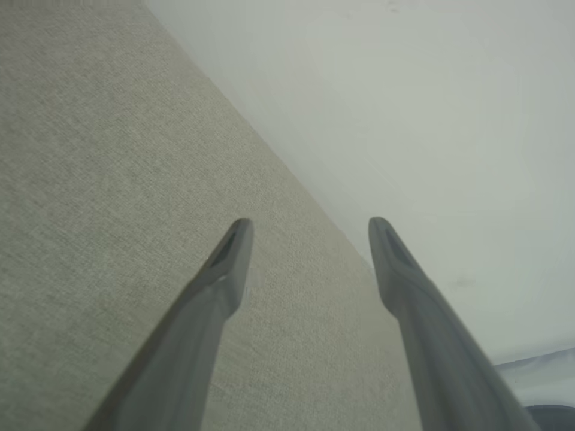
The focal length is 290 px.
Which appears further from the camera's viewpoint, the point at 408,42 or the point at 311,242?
the point at 408,42

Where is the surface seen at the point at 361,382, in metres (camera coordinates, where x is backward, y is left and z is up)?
(-0.329, -0.084, -0.192)

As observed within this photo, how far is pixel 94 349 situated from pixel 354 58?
54.4 centimetres

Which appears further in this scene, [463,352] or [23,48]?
[23,48]

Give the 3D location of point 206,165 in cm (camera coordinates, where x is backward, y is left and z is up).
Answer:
(-29.1, 7.7, 4.9)

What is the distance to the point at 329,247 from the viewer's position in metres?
0.42

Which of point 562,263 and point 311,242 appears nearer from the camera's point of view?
point 311,242

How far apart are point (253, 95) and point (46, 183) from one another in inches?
18.35

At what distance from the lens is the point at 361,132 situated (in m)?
0.59

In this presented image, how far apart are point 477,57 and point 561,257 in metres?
0.61

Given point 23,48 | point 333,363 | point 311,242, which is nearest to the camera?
point 23,48

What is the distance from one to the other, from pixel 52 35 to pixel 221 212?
0.18 meters

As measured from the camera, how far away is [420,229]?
0.71m

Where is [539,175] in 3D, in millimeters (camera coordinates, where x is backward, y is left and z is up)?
(-574, -560, 89)

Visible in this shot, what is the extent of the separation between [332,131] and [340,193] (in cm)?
15.3

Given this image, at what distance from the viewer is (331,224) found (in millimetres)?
477

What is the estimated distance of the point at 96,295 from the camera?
0.17m

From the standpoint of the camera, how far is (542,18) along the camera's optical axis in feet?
1.36

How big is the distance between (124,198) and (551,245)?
93.4 cm

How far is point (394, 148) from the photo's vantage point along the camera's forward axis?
1.959 feet

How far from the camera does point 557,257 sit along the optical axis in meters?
0.70

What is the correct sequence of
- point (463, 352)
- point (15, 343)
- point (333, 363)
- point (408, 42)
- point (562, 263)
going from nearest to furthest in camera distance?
point (463, 352)
point (15, 343)
point (333, 363)
point (408, 42)
point (562, 263)

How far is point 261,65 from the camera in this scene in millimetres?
544
